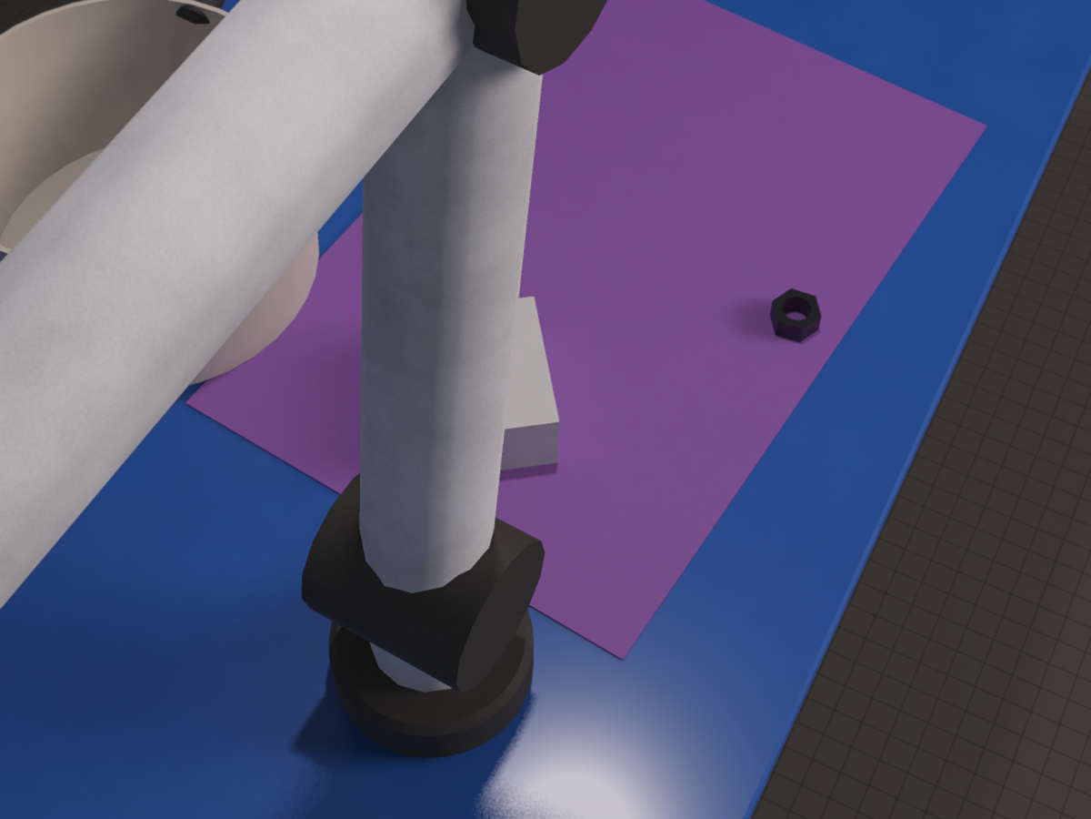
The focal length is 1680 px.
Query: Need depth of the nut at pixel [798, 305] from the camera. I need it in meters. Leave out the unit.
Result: 0.976
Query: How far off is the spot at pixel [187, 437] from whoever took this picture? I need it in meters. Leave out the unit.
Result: 0.931
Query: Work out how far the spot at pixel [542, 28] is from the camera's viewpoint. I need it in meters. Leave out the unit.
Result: 0.500
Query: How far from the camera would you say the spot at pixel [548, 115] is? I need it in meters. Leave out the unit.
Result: 1.067
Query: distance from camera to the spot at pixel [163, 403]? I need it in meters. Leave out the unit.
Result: 0.453
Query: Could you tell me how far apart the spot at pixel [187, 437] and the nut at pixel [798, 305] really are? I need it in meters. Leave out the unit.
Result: 0.357
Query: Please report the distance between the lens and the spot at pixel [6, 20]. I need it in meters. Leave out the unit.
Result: 2.450
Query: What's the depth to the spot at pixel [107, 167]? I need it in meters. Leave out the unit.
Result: 0.449
